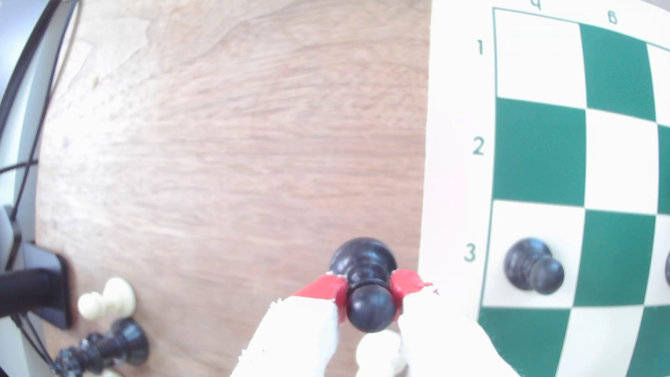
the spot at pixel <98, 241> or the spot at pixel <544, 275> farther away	The spot at pixel <98, 241>
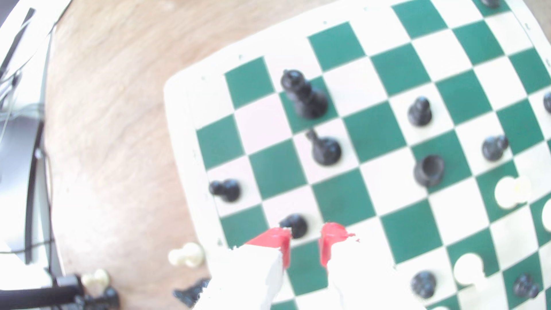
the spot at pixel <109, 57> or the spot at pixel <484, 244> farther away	The spot at pixel <109, 57>
